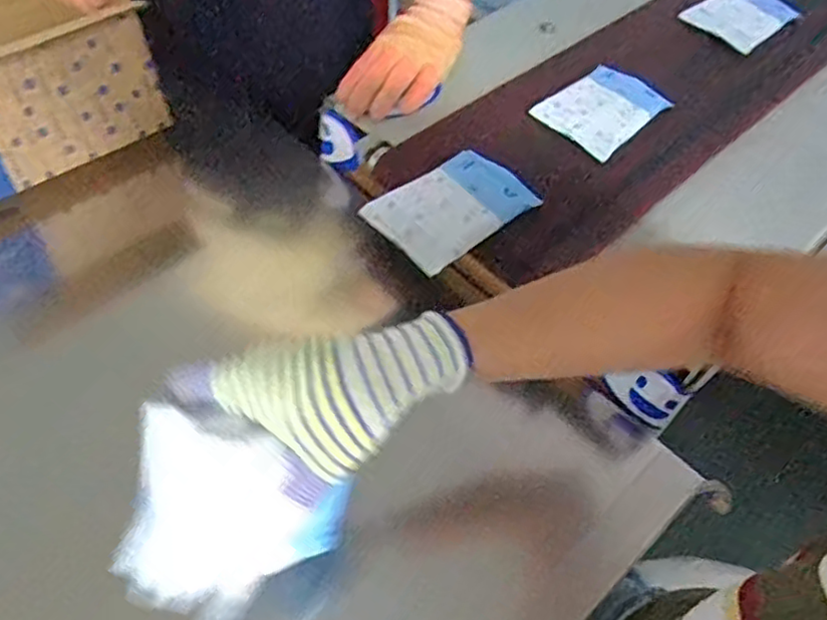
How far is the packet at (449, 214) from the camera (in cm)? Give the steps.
Edge pixels: (358, 213), (541, 200)
Real size ≈ 15.4 cm
Apparent size = √((541 − 358)² + (213 − 200)²) = 183 px
Focal length ≈ 680 px
Distance = focal length × real size ÷ apparent size = 680 × 15.4 ÷ 183 = 57.2 cm
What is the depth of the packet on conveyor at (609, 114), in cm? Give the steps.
Edge pixels: (528, 113), (672, 104)
Real size ≈ 14.3 cm
Apparent size = √((672 − 528)² + (113 − 104)²) = 144 px
Distance = focal length × real size ÷ apparent size = 680 × 14.3 ÷ 144 = 67.5 cm
